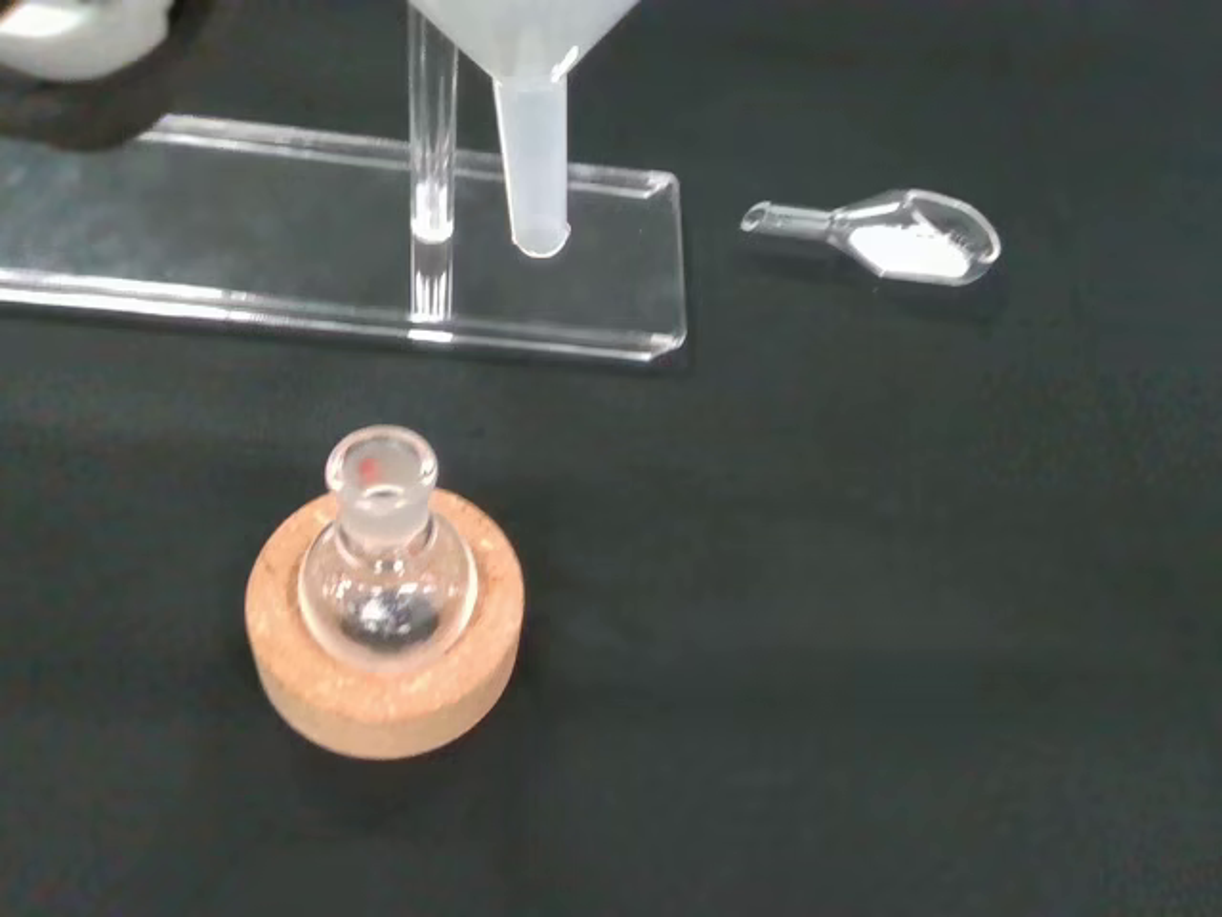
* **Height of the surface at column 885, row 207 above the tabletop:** 1.9 centimeters.
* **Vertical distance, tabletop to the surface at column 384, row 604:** 4.4 centimeters.
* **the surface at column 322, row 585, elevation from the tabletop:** 4.2 centimeters.
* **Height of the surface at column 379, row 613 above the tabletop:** 4.1 centimeters.
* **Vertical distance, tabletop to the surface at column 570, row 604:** 0.0 centimeters.
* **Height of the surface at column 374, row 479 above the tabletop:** 8.7 centimeters.
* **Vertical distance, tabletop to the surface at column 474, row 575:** 3.4 centimeters.
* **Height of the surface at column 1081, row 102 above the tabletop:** 0.0 centimeters.
